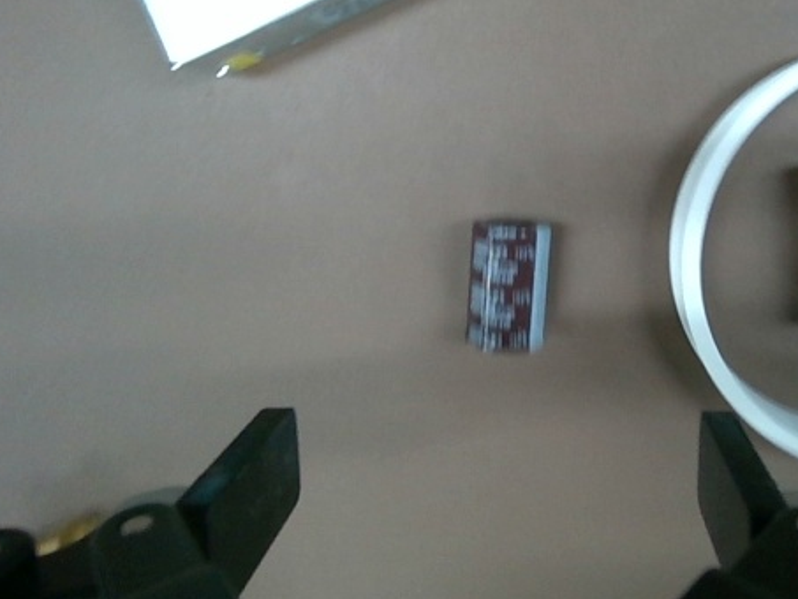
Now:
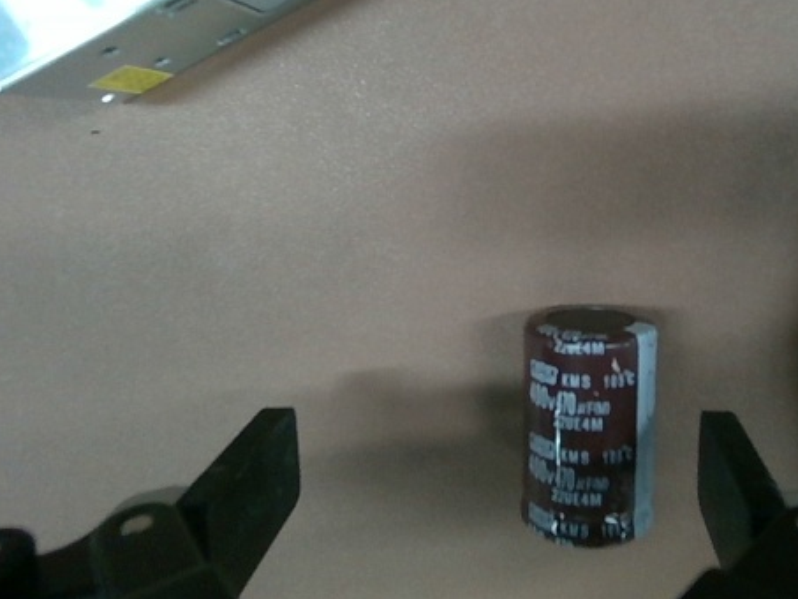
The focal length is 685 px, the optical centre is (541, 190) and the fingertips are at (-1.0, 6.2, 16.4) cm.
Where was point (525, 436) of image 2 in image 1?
[470, 288]
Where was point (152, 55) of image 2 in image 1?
[256, 48]
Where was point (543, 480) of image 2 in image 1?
[477, 313]
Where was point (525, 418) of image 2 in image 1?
[470, 277]
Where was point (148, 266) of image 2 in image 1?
[237, 181]
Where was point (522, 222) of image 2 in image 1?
[475, 162]
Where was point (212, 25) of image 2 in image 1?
[293, 32]
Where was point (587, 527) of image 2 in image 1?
[501, 340]
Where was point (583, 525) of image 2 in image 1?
[499, 339]
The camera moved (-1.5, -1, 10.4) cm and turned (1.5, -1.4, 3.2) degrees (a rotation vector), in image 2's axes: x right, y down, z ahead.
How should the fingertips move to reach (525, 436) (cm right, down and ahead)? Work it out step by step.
Match in image 1: (470, 288)
Lens distortion: small
With the camera's turn undone = (470, 288) rotated by (-1.5, 1.4, -3.2) degrees = (493, 309)
Shift in y = 309 - 436 = -127 px
Pixels from centre = 309 - 190 = 119 px
Depth = (focal length * move down - pixels from centre * move ahead) / shift = (685 * (-1) - 119 * 10.4) / (-127) = (-685 - 1237.6) / (-127) = -1922.6 / (-127) = 15.1 cm
Right of the camera = (x - centre x) * depth / focal length = (525 - 541) * 15.1 / 685 = -0.4 cm
Down from the camera = (y - centre y) * depth / focal length = (436 - 190) * 15.1 / 685 = 5.4 cm
From the fingertips = (right, down, depth) - fingertips = (-0.4, 5.4, 15.1) - (-1.0, 6.2, 16.4) = (0.6, -0.8, -1.3) cm
Between the fingers? yes
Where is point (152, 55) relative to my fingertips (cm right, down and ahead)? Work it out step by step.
Match in image 1: (256, 48)
Lens distortion: small
With the camera's turn undone = (256, 48) rotated by (-1.5, 1.4, -3.2) degrees = (270, 83)
Shift in x = 270 - 152 = 118 px
Pixels from centre = 270 - 541 = -271 px
Depth = (focal length * move right - pixels from centre * move ahead) / shift = (685 * (-1.5) - (-271) * 10.4) / 118 = (-1027.5 - (-2818.4)) / 118 = 1790.9 / 118 = 15.2 cm
Right of the camera = (x - centre x) * depth / focal length = (152 - 541) * 15.2 / 685 = -8.6 cm
Down from the camera = (y - centre y) * depth / focal length = (55 - 190) * 15.2 / 685 = -3.0 cm
From the fingertips = (right, down, depth) - fingertips = (-8.6, -3.0, 15.2) - (-1.0, 6.2, 16.4) = (-7.6, -9.2, -1.2) cm
Between the fingers? no
